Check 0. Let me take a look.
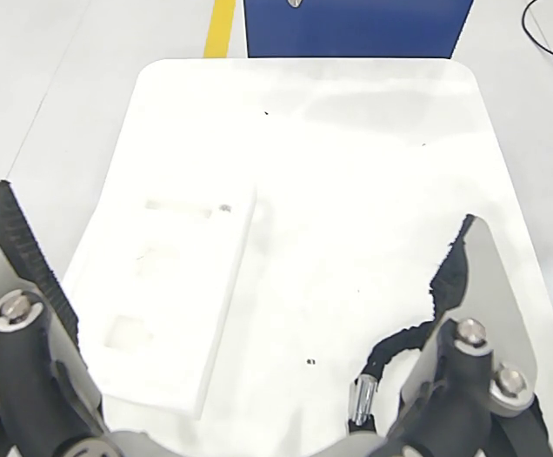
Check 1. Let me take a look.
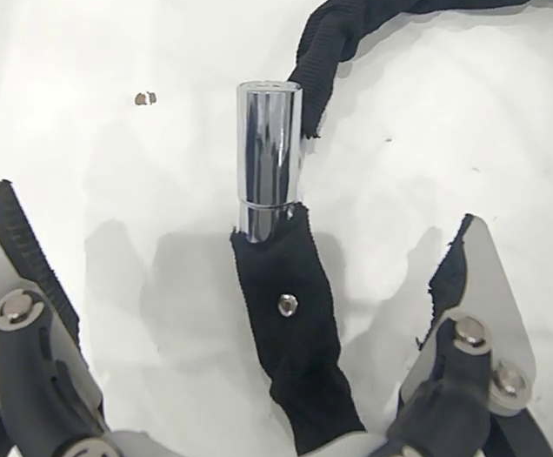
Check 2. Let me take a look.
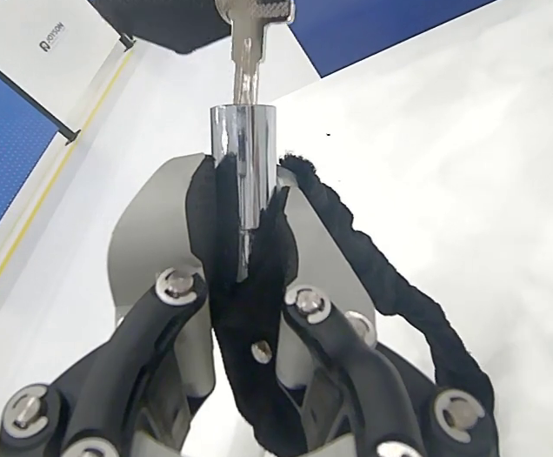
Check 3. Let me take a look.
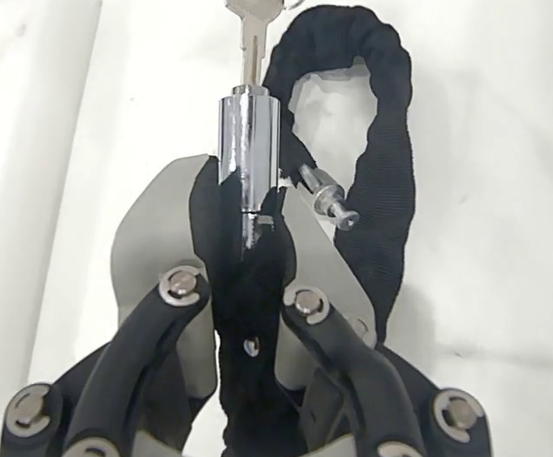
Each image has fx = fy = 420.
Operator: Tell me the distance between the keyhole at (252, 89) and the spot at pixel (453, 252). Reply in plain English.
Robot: The estimated distance from the spot at pixel (453, 252) to the keyhole at (252, 89) is 12.5 cm.
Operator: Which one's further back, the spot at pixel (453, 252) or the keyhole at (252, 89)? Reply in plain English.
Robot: Of the spot at pixel (453, 252) and the keyhole at (252, 89), the more remote from the camera is the spot at pixel (453, 252).
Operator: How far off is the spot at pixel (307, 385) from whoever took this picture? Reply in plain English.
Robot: The z-distance from the camera to the spot at pixel (307, 385) is 9.0 cm.
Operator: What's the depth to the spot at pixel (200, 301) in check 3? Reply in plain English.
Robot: Seen from the camera, the spot at pixel (200, 301) in check 3 lies at a depth of 8.6 cm.
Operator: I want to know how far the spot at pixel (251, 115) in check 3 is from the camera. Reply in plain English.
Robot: The spot at pixel (251, 115) in check 3 appears at a camera distance of 11.8 cm.
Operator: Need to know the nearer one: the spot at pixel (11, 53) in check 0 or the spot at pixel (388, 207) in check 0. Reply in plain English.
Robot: Between the spot at pixel (11, 53) in check 0 and the spot at pixel (388, 207) in check 0, the one closer to the camera is the spot at pixel (388, 207) in check 0.
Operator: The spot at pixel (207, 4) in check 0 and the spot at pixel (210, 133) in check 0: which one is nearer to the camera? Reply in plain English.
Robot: Of the spot at pixel (207, 4) in check 0 and the spot at pixel (210, 133) in check 0, the one in front from the camera's view is the spot at pixel (210, 133) in check 0.
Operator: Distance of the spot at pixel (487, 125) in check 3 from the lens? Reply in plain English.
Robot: From the lens, the spot at pixel (487, 125) in check 3 is about 19.9 cm away.
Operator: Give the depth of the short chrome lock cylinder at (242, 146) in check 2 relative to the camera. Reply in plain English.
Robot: The distance between the lens and the short chrome lock cylinder at (242, 146) in check 2 is 11.2 cm.
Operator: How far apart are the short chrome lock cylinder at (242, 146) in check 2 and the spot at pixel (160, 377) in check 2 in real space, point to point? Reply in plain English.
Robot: The segment joining the short chrome lock cylinder at (242, 146) in check 2 and the spot at pixel (160, 377) in check 2 has a length of 6.3 cm.
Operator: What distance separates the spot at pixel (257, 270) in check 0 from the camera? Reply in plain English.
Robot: The camera sees the spot at pixel (257, 270) in check 0 at a depth of 54.4 cm.
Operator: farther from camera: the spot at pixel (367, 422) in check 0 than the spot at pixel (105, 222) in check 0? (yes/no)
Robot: no
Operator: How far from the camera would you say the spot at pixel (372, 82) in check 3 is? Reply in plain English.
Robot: The depth at the spot at pixel (372, 82) in check 3 is 19.8 cm.
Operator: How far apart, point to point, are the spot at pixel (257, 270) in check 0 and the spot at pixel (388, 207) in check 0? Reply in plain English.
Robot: As the crow flies, the spot at pixel (257, 270) in check 0 to the spot at pixel (388, 207) in check 0 is 20.5 cm.
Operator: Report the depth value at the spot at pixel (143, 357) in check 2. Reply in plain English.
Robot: The spot at pixel (143, 357) in check 2 lies at roughly 7.2 cm from the camera.
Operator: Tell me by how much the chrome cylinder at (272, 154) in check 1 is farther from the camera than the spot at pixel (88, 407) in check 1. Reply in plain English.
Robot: The chrome cylinder at (272, 154) in check 1 sits deeper in the scene than the spot at pixel (88, 407) in check 1, by 3.9 cm.
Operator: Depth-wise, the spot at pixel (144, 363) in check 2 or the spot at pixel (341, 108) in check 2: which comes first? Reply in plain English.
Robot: In the comparison between the spot at pixel (144, 363) in check 2 and the spot at pixel (341, 108) in check 2, the closer to the camera is the spot at pixel (144, 363) in check 2.
